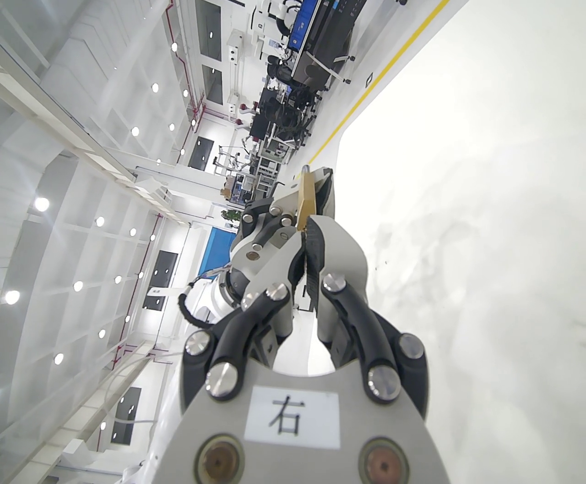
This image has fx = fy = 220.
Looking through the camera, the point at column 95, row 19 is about 2.64 metres away.
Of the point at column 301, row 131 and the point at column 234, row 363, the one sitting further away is the point at column 301, row 131.
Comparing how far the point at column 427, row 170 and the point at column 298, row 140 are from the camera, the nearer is the point at column 427, row 170.
